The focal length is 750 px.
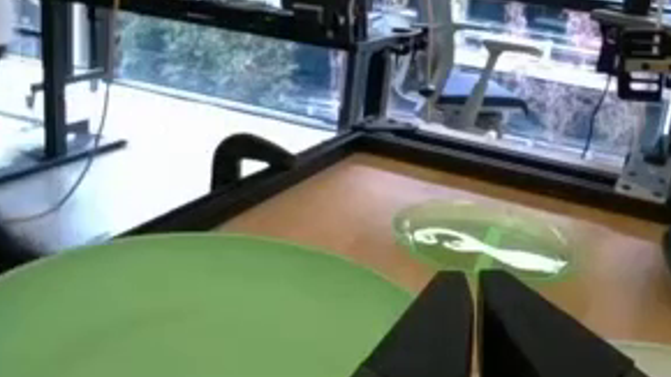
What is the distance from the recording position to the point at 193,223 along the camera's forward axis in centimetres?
60.0

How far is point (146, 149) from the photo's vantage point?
3312 millimetres

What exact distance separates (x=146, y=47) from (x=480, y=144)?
3.29m

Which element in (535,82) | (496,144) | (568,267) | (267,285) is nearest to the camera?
(267,285)

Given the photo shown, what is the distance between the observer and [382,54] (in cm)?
240.9

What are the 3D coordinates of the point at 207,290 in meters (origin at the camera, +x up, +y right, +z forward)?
(-0.064, -0.080, 0.483)

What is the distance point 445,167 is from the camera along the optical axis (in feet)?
2.66

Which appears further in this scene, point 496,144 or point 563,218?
point 496,144

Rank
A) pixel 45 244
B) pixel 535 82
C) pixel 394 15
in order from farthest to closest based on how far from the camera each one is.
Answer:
pixel 535 82 > pixel 394 15 > pixel 45 244

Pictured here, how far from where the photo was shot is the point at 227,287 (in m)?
0.48

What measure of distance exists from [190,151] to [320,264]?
2923 mm

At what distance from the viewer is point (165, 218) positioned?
1.940ft

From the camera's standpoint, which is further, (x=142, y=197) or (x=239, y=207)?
(x=142, y=197)

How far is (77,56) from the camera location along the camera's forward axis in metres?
3.33

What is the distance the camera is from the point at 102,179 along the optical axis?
2959 mm

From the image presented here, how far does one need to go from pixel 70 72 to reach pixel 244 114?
914 millimetres

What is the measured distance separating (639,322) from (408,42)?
2.04m

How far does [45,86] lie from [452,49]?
160.8cm

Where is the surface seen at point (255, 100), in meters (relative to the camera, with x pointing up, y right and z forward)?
(0.432, -0.383, 3.702)

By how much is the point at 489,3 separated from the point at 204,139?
142.2cm

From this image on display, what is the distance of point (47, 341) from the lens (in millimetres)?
410

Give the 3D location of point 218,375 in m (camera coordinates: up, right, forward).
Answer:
(-0.104, -0.064, 0.425)

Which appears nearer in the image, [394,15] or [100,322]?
[100,322]
